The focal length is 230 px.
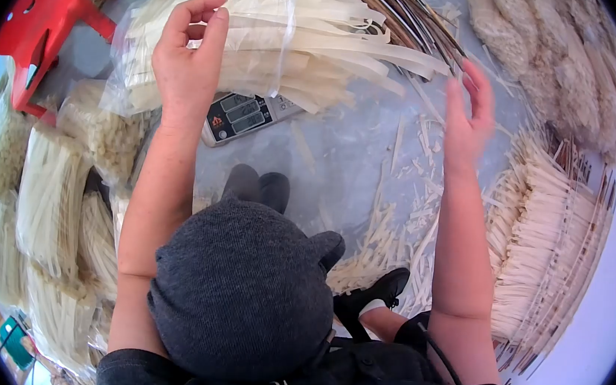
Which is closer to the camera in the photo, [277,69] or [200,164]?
[277,69]

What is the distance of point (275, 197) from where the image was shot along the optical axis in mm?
538

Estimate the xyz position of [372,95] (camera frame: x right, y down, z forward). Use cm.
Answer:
(16.8, -25.2, 54.1)

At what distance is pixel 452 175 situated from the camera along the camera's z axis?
0.228 metres

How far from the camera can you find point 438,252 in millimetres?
274

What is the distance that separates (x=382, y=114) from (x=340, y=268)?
17.41 inches

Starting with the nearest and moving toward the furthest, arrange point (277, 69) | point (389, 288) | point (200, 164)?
point (277, 69)
point (200, 164)
point (389, 288)

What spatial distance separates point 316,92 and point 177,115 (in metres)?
0.236

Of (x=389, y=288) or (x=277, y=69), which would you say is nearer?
(x=277, y=69)

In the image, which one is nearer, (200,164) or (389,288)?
(200,164)

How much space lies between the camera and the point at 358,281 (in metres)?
0.649

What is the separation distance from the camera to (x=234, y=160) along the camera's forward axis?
524mm

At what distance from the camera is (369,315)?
552 mm

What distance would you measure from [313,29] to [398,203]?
0.530 metres

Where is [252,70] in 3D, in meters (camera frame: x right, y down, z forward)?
(-0.079, -0.173, 0.283)

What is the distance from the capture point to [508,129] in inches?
25.78

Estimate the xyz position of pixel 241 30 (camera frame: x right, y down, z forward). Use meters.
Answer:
(-0.086, -0.206, 0.228)

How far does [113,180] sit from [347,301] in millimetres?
724

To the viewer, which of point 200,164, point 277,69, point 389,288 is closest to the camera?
point 277,69

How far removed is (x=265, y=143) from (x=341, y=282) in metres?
0.447

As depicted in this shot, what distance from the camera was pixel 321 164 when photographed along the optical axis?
1.840ft

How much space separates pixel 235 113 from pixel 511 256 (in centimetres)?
116.2

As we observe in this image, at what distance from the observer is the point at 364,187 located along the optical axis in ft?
1.980
